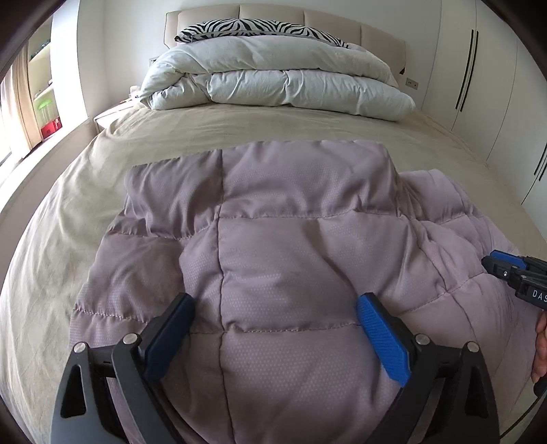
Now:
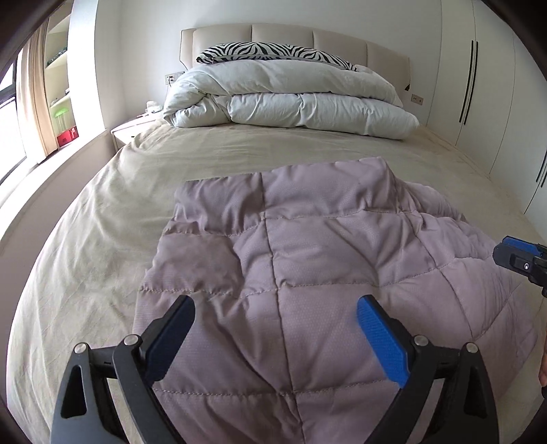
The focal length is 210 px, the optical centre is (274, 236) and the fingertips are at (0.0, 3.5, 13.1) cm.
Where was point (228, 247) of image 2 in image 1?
[172, 257]
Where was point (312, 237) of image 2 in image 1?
[279, 250]
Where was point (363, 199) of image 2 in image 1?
[356, 195]
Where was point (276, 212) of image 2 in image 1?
[236, 207]
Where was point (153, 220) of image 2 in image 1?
[111, 214]
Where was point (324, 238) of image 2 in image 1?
[295, 253]
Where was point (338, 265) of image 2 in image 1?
[311, 300]
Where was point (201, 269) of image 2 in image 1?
[134, 287]
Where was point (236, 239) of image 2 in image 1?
[184, 246]
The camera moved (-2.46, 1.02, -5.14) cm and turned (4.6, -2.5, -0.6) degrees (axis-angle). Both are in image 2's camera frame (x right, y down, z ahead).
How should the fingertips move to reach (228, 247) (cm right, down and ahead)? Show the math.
Same point in image 1: (172, 257)
Lens distortion: too large to triangulate
Estimated depth ≈ 18.3 cm
Right of the camera = (x - centre x) · depth / focal length = (228 - 274) · 18.3 / 210 = -4.0 cm
Down from the camera = (y - centre y) · depth / focal length = (247 - 236) · 18.3 / 210 = 1.0 cm
Offset = (right, down, depth) - fingertips = (-4.0, 1.0, 18.3) - (0.0, 3.5, 13.1) = (-4.0, -2.5, 5.2) cm
Between the fingers? no
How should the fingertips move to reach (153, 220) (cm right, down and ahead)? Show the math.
Same point in image 1: (111, 214)
Lens distortion: too large to triangulate
Estimated depth ≈ 28.1 cm
Right of the camera ≈ -18.3 cm
Down from the camera ≈ -2.3 cm
Offset = (right, down, depth) - fingertips = (-18.3, -2.3, 28.1) - (0.0, 3.5, 13.1) = (-18.3, -5.8, 15.0) cm
Between the fingers? no
